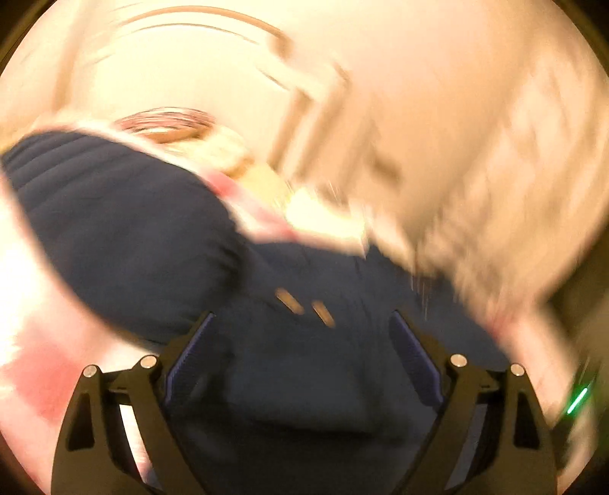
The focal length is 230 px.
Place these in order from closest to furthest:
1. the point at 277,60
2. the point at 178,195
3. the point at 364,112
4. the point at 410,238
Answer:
the point at 178,195 → the point at 277,60 → the point at 364,112 → the point at 410,238

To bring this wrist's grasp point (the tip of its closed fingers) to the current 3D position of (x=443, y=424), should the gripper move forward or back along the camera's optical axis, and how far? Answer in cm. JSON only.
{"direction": "back", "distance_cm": 8.8}

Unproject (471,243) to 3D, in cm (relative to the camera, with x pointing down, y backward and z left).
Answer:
(-2.6, -67.9, -58.4)

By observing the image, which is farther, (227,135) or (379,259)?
(227,135)

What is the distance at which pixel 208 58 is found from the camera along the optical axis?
631mm

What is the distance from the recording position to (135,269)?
0.114 meters

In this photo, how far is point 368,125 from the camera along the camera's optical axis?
0.788m

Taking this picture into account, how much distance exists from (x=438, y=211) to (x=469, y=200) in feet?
0.847

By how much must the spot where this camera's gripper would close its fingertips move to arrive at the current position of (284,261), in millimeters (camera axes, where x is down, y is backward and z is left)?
(-24, -107, 20)

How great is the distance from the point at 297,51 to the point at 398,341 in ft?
3.148

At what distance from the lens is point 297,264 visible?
9.50 inches

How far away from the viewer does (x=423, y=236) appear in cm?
101.5

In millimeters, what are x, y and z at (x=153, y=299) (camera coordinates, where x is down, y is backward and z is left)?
(28, -112, 85)

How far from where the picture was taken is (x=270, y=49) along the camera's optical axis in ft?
2.019

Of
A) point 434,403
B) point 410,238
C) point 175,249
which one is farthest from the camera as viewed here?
point 410,238

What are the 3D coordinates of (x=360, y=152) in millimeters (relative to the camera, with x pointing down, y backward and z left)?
(-384, -850, -219)

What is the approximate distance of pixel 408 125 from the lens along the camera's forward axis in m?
0.765

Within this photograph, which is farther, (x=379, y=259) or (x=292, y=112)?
(x=292, y=112)

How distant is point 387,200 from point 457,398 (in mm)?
984

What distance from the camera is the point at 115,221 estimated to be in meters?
0.122

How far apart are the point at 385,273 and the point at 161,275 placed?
26.4cm

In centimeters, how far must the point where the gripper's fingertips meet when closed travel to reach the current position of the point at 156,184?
15.3

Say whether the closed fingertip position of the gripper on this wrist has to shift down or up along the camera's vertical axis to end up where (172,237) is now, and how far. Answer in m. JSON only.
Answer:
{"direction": "up", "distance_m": 0.044}

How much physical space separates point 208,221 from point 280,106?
0.768 meters

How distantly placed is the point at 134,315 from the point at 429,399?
0.143 m

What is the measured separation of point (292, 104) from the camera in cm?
73.5

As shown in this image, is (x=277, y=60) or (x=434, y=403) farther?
(x=277, y=60)
